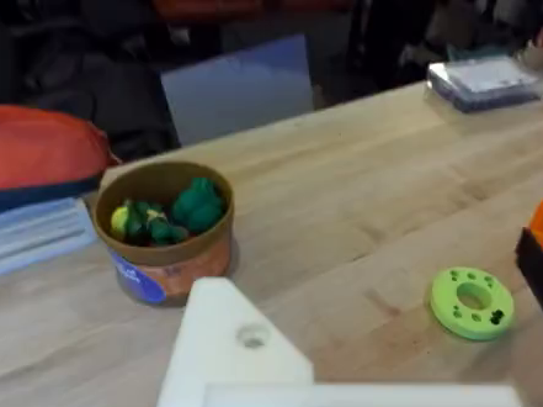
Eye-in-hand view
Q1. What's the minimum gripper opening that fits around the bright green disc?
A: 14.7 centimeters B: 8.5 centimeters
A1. B

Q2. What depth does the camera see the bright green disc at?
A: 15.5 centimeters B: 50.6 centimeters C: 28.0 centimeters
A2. B

